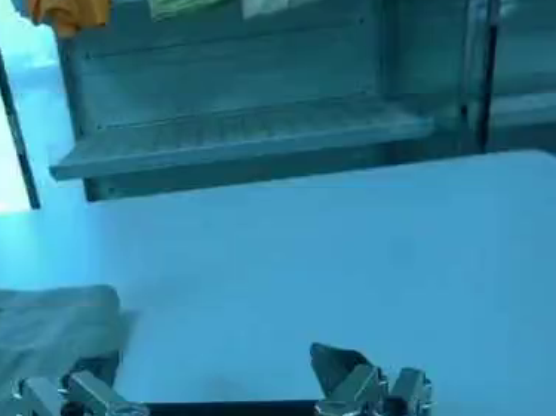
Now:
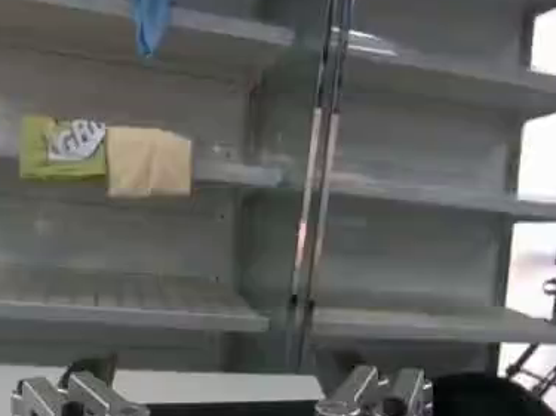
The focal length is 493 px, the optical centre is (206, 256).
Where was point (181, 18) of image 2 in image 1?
out of view
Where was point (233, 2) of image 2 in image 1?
out of view
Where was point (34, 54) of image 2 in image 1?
out of view
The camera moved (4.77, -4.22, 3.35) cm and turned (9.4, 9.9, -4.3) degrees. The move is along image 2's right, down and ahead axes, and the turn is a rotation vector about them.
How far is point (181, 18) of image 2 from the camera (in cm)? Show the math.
In image 1: out of view, so can't triangulate
Estimated depth ≈ 118.0 cm
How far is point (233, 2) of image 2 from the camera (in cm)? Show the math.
In image 1: out of view, so can't triangulate
Estimated depth ≈ 155.2 cm
